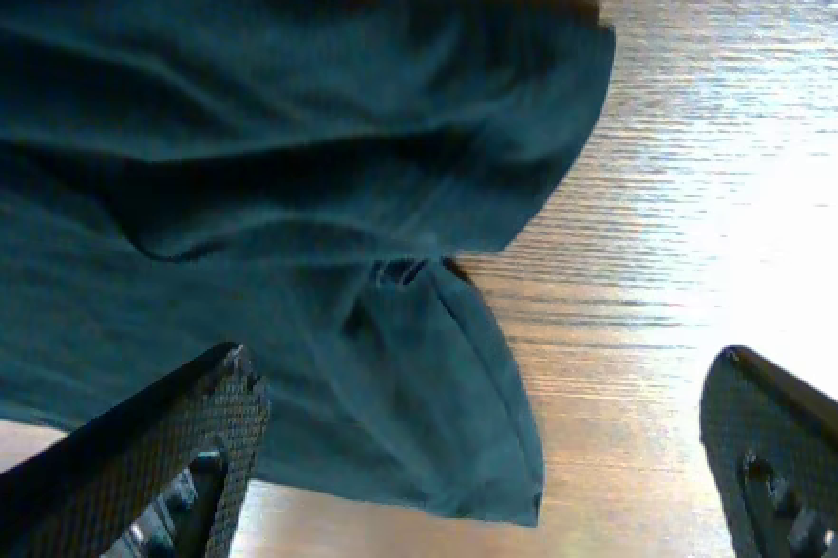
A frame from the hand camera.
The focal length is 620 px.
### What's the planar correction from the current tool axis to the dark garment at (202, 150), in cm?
6.9 centimeters left and 2.2 centimeters up

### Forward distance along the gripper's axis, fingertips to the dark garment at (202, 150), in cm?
7.2 centimeters

